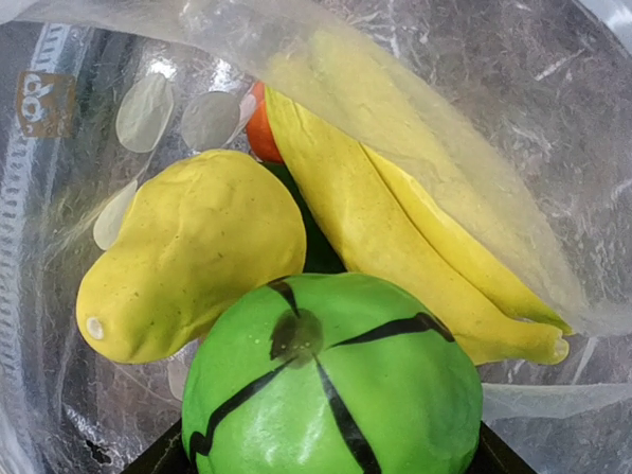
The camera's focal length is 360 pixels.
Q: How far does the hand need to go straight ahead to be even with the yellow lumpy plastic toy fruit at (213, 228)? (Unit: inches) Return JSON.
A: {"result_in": 1.2}
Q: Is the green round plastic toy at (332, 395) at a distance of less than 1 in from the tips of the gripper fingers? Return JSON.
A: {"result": false}
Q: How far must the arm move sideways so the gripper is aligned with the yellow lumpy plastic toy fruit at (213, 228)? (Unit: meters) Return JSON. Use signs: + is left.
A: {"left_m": 0.033}
